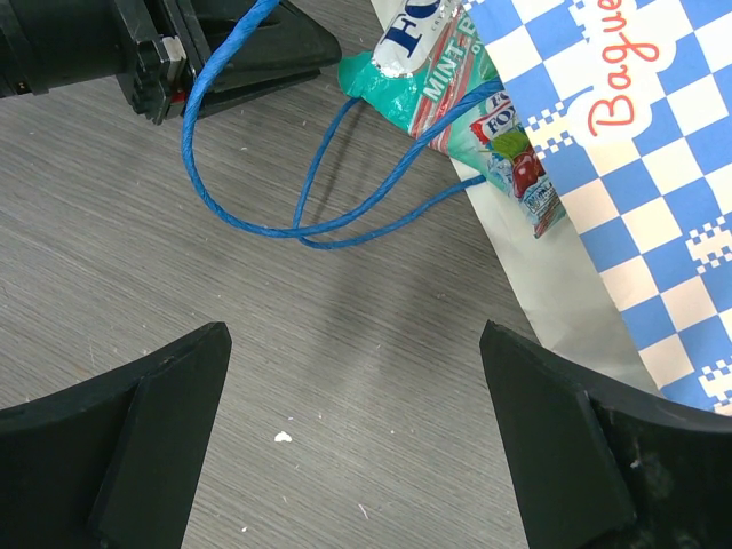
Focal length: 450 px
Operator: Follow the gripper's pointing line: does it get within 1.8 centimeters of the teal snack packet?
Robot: No
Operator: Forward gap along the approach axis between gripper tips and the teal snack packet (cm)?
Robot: About 16 centimeters along the axis.
